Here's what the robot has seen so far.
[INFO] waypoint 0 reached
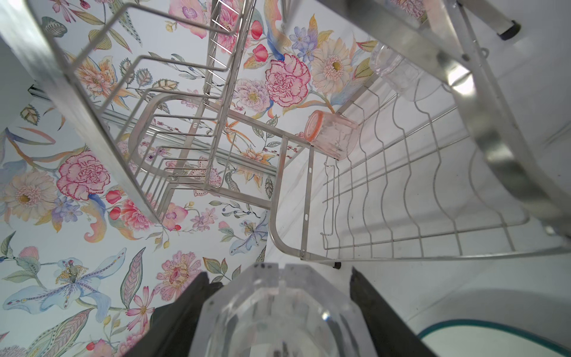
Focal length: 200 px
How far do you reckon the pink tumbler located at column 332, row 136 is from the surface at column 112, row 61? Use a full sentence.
distance from the pink tumbler located at column 332, row 136 to the surface at column 112, row 61 is roughly 67.5 cm

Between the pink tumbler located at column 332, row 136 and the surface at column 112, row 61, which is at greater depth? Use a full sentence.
For the pink tumbler located at column 332, row 136 versus the surface at column 112, row 61, the deeper object is the surface at column 112, row 61.

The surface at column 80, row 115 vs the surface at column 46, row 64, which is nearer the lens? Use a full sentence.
Comparing the surface at column 80, row 115 and the surface at column 46, row 64, the smaller distance from the camera belongs to the surface at column 46, row 64.

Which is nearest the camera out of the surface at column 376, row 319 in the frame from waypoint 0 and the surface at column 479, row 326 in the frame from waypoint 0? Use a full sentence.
The surface at column 376, row 319 in the frame from waypoint 0 and the surface at column 479, row 326 in the frame from waypoint 0 differ in depth, and the closer of them is the surface at column 376, row 319 in the frame from waypoint 0.

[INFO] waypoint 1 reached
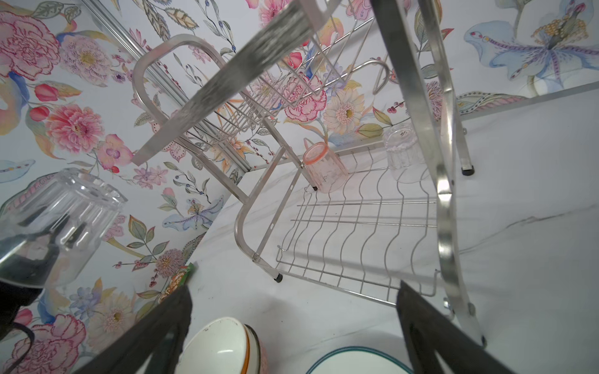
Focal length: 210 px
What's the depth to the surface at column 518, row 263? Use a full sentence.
Seen from the camera, the surface at column 518, row 263 lies at a depth of 24.0 cm.

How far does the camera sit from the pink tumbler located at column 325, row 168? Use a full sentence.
The distance between the camera and the pink tumbler located at column 325, row 168 comes out to 40.0 cm.

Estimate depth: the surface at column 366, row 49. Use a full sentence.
The distance between the camera and the surface at column 366, row 49 comes out to 45.6 cm.

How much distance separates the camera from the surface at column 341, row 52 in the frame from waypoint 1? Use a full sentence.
From the look of it, the surface at column 341, row 52 in the frame from waypoint 1 is 48.0 cm from the camera.

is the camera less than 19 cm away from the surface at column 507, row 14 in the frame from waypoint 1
no

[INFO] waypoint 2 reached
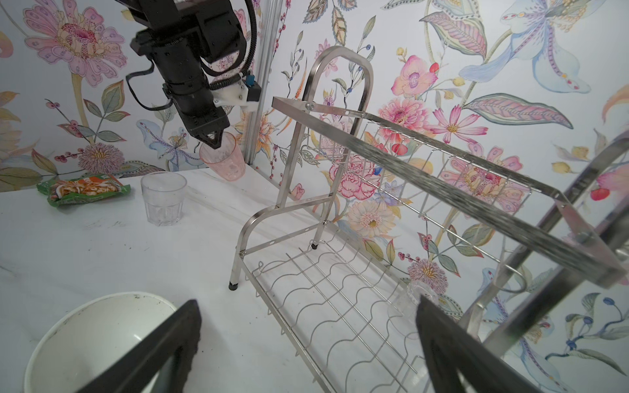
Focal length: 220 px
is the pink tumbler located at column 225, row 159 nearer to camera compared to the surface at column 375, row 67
yes

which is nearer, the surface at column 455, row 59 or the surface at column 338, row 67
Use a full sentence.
Comparing the surface at column 455, row 59 and the surface at column 338, row 67, the smaller distance from the camera belongs to the surface at column 455, row 59.

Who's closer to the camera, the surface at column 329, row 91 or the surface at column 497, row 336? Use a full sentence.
Comparing the surface at column 329, row 91 with the surface at column 497, row 336, the nearer to the camera is the surface at column 497, row 336.

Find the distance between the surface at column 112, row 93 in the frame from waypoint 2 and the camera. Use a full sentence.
The distance between the lens and the surface at column 112, row 93 in the frame from waypoint 2 is 54.0 cm.

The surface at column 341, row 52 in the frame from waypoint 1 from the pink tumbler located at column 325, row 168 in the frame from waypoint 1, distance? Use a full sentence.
The distance from the surface at column 341, row 52 in the frame from waypoint 1 to the pink tumbler located at column 325, row 168 in the frame from waypoint 1 is 27.0 cm.

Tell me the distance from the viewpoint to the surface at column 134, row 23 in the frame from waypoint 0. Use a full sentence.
The estimated depth of the surface at column 134, row 23 in the frame from waypoint 0 from the camera is 48.9 cm.

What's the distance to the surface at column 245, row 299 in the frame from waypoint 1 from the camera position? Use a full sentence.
Looking through the camera, the surface at column 245, row 299 in the frame from waypoint 1 is about 45.5 cm away.

